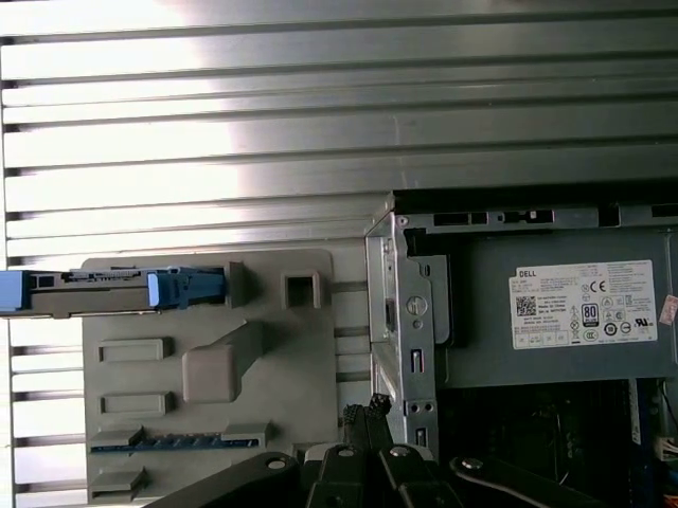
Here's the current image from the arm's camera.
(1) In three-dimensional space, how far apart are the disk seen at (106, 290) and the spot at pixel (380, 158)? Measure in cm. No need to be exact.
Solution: It comes to 25 cm.
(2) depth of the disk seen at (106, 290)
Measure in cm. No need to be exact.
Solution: The camera is 21 cm from the disk seen at (106, 290).
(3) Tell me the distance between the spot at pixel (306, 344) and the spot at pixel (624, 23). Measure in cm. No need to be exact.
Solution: Approximately 41 cm.
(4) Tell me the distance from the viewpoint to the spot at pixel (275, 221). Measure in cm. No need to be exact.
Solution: The camera is 37 cm from the spot at pixel (275, 221).
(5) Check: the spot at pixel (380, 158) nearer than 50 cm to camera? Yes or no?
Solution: Yes.
